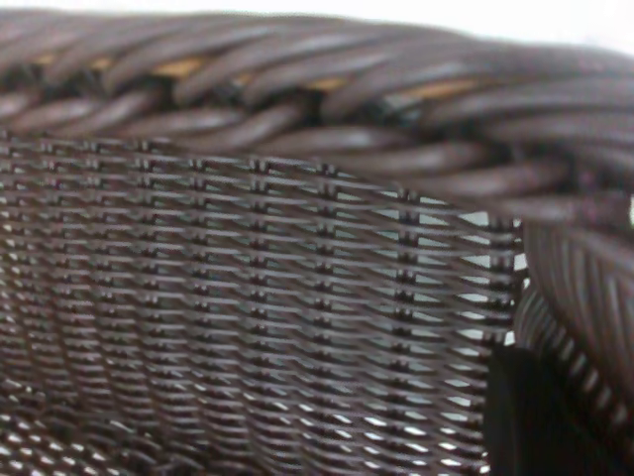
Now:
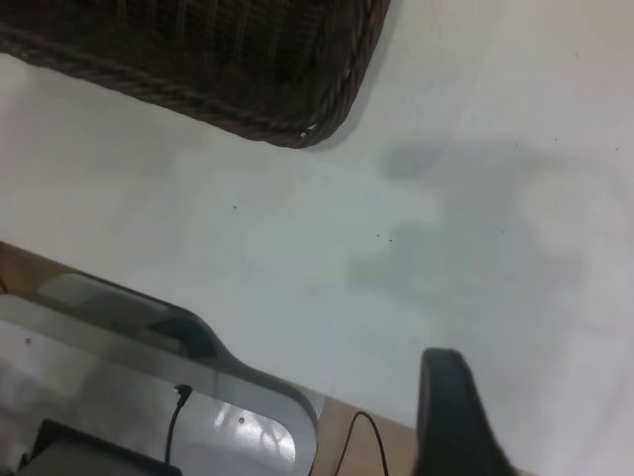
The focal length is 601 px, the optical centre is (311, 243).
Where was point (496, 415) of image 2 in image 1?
out of view
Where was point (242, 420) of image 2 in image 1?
out of view
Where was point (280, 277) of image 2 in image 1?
out of view
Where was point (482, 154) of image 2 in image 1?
out of view
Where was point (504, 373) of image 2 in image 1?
out of view
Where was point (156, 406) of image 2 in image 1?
out of view
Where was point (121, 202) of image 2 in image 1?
out of view
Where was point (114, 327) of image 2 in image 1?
out of view
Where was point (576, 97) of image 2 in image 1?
out of view
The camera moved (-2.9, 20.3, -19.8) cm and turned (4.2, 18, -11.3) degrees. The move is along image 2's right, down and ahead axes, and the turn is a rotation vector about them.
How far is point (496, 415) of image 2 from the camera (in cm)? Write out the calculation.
Match in image 1: out of view, so can't triangulate
Depth by eye ≈ 44.5 cm
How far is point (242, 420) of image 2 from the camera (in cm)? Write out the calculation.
Match in image 1: out of view, so can't triangulate
Depth by eye ≈ 79.2 cm
